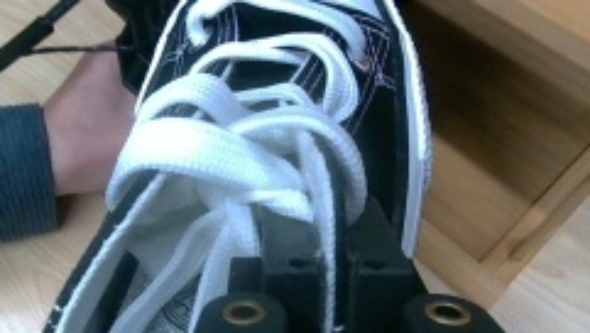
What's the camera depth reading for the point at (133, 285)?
Approximately 10.4 centimetres.
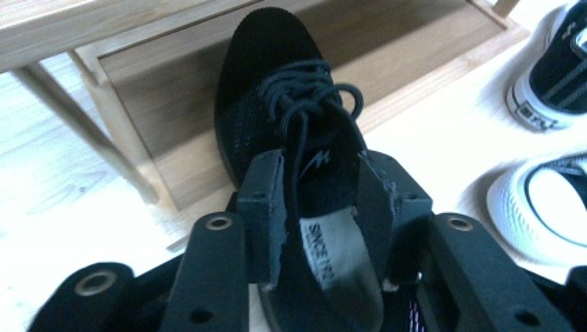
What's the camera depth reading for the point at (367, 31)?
Approximately 34.9 centimetres.
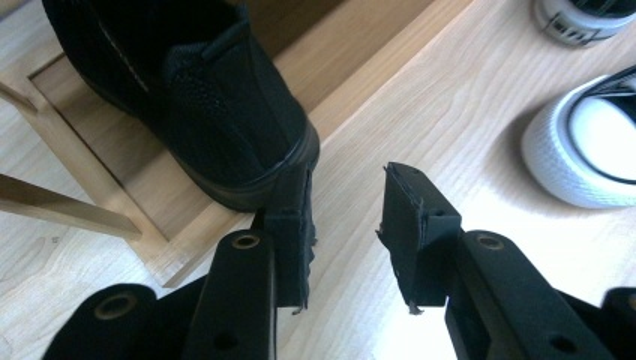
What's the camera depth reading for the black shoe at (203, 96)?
Approximately 13.6 centimetres.
